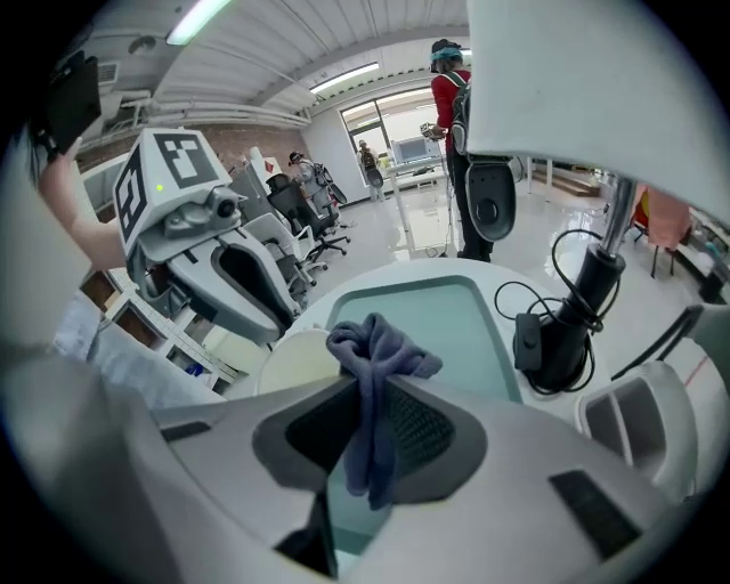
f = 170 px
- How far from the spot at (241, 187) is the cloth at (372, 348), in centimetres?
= 262.8
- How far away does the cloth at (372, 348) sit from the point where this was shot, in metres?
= 0.117
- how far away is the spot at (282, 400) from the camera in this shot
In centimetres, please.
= 6.3
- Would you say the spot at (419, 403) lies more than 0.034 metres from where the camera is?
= yep
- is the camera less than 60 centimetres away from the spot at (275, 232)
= nope
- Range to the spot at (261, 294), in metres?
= 0.151
